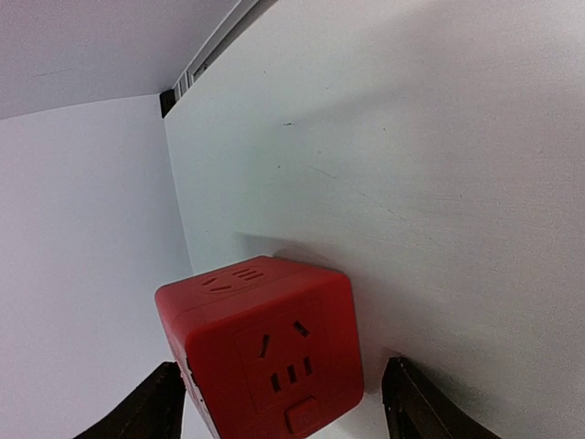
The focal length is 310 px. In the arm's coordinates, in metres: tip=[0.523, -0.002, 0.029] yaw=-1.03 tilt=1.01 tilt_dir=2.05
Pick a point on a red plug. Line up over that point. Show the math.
Red plug: at (260, 329)
Spot straight below the gripper: (284, 380)
Offset right in the picture ~ -0.005 m
Offset up in the picture ~ 0.023 m
Picture right, in the arm's axes = (cos(yaw), sin(yaw)) = (cos(-1.03), sin(-1.03)) = (0.515, -0.857)
Picture up, in the arm's axes = (-sin(yaw), cos(yaw)) = (0.857, 0.515)
Move = offset right * picture right + offset up * picture up = -0.005 * (0.515, -0.857) + 0.023 * (0.857, 0.515) = (0.017, 0.016) m
Target = tip + move = (0.523, -0.002) + (0.017, 0.016) = (0.540, 0.014) m
Length of the move = sqrt(0.017**2 + 0.016**2) = 0.023 m
Lined up before moving (within 0.02 m)? 0.023 >= 0.02, so no
